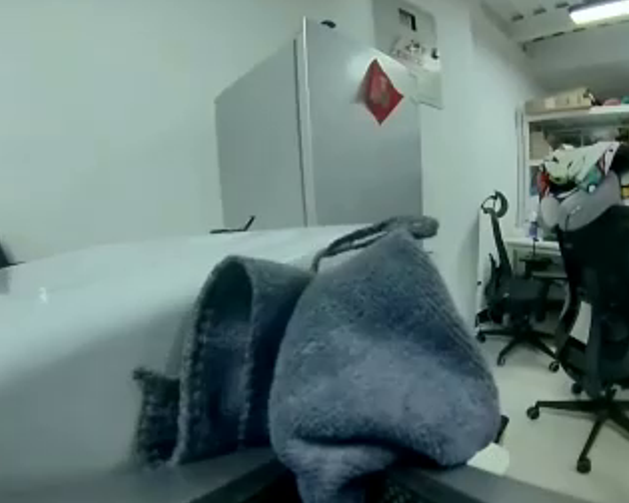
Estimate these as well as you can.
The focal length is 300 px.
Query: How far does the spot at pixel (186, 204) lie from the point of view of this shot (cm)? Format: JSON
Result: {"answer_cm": 117.2}
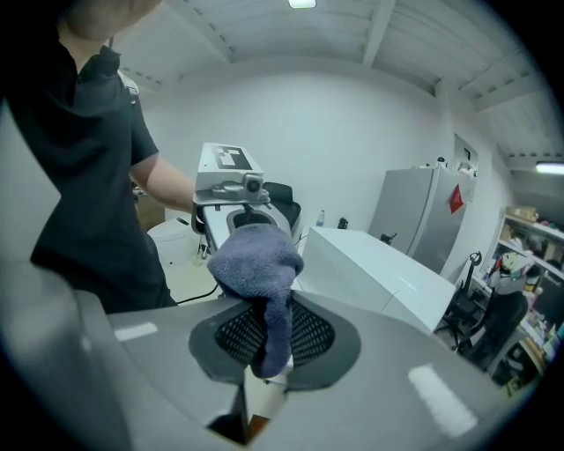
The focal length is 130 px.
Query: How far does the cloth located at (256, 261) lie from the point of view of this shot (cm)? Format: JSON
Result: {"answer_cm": 8.7}
